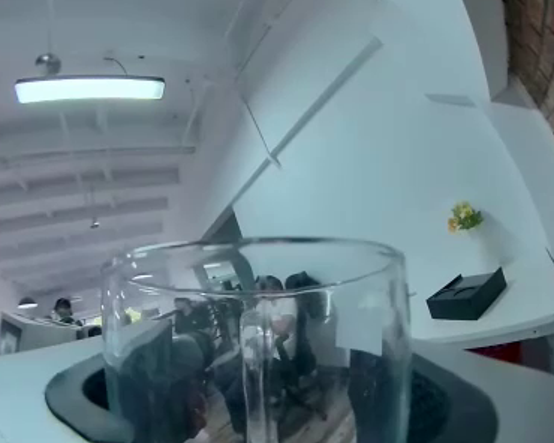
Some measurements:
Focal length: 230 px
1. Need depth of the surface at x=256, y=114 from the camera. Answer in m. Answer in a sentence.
The camera depth at the surface at x=256, y=114 is 2.03 m.
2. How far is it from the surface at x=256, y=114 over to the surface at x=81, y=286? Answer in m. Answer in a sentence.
The straight-line distance between the surface at x=256, y=114 and the surface at x=81, y=286 is 5.76 m.
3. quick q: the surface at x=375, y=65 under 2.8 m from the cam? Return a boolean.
True
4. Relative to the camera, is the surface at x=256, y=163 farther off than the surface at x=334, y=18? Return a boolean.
True
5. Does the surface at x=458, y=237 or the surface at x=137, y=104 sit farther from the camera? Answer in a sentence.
Between the surface at x=458, y=237 and the surface at x=137, y=104, the greater distance from the camera belongs to the surface at x=137, y=104.
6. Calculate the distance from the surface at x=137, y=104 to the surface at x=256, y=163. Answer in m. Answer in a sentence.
Measured point to point, the surface at x=137, y=104 and the surface at x=256, y=163 are 1.76 m apart.
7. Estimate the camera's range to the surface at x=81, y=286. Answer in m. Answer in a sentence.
Along the camera's viewing axis, the surface at x=81, y=286 is 4.32 m out.
